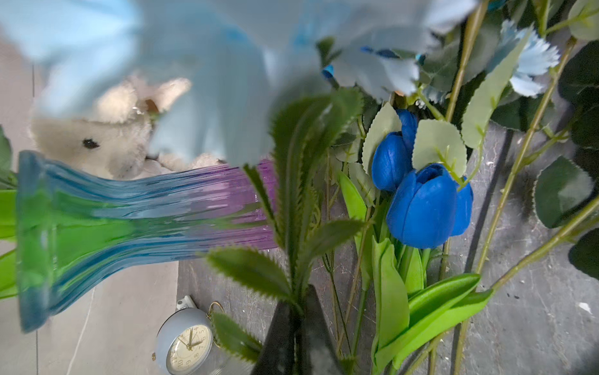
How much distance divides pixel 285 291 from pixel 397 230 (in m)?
0.079

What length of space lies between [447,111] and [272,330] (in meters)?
0.141

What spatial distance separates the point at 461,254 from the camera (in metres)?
0.175

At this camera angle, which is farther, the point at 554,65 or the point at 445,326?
the point at 445,326

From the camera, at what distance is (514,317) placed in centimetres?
15.8

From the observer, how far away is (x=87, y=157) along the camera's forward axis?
24.4 cm

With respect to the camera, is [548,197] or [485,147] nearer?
[548,197]

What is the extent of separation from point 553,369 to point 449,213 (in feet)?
0.447

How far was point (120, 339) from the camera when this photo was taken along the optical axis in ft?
1.664

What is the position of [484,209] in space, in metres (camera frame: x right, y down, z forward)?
(0.139, 0.015, 0.164)

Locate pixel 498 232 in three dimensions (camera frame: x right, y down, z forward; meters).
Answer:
(0.145, 0.031, 0.160)

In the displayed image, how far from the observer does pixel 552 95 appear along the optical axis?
0.449ft

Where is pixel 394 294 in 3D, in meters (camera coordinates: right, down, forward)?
(0.063, 0.066, 0.148)

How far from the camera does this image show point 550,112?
0.450 feet

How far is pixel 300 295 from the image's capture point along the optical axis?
0.265 ft

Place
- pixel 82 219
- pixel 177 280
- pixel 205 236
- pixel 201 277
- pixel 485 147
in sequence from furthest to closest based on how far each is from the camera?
pixel 177 280
pixel 201 277
pixel 205 236
pixel 485 147
pixel 82 219

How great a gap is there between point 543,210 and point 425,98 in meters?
0.092

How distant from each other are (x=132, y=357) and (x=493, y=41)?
0.798 meters

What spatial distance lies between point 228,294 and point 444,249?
0.350 meters

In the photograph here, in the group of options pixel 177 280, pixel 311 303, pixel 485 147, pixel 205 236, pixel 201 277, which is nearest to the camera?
pixel 311 303

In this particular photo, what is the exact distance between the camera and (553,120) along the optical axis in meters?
0.138

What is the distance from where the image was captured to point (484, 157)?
16.2 cm

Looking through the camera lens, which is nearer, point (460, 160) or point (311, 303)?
point (311, 303)
